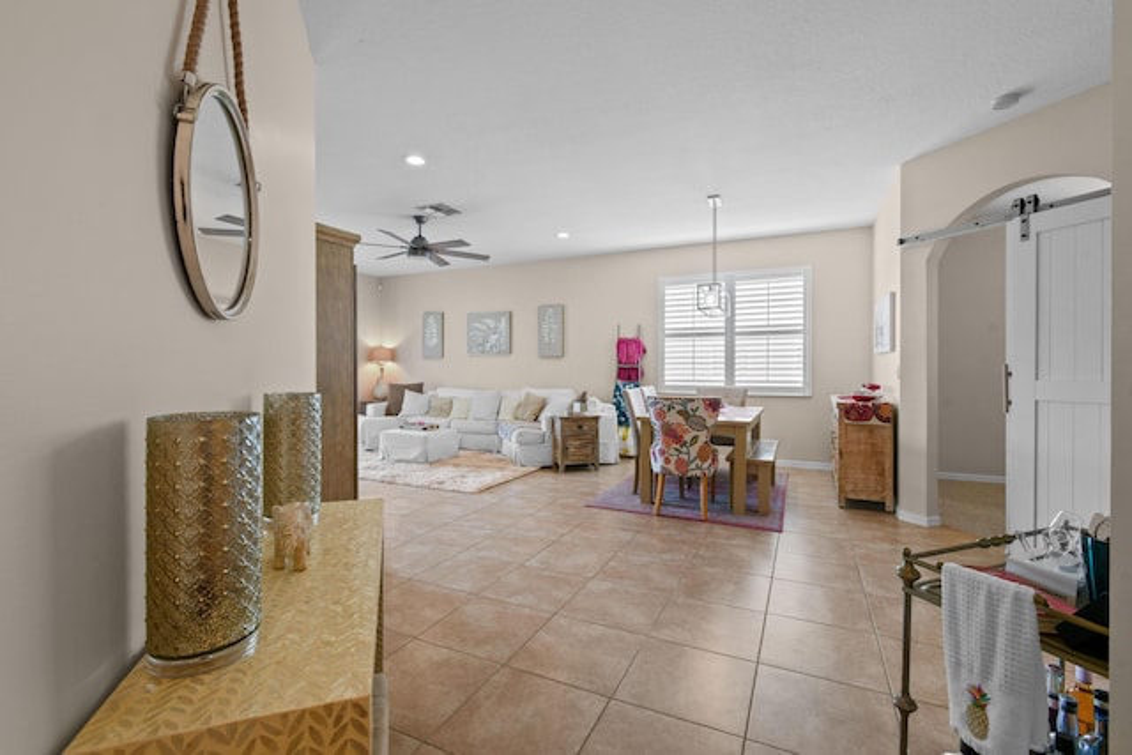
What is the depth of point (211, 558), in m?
0.71
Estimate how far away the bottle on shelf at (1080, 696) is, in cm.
132.7
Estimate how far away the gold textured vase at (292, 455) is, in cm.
129.9
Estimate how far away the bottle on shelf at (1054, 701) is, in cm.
141.1
